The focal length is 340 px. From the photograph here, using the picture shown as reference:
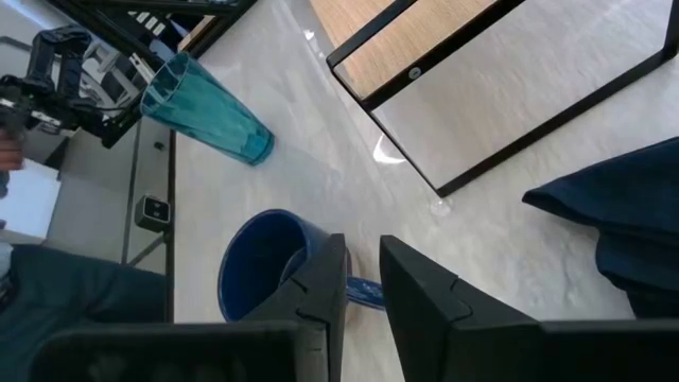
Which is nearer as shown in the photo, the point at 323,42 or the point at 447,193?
the point at 447,193

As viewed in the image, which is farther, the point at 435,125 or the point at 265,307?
the point at 435,125

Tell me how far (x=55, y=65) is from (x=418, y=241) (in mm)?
941

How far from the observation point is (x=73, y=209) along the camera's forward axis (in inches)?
127.44

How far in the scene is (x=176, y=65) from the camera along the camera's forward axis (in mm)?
405

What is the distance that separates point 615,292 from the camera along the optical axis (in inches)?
8.65

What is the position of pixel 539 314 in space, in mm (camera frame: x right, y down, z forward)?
(140, 86, 238)

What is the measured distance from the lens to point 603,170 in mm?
217

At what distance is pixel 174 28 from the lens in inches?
33.63

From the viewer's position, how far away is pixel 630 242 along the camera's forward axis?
0.631 feet

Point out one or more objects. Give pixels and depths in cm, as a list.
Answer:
- mug (260,278): 33.4 cm

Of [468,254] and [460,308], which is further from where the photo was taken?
[468,254]

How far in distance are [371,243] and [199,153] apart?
39.9 centimetres

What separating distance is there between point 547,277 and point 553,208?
56mm

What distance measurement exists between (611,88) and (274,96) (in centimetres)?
42.1

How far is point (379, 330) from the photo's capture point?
297 mm

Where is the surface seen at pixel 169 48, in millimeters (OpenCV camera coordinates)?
(-419, -353, 849)

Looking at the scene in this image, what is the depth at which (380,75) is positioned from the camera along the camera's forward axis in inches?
7.79
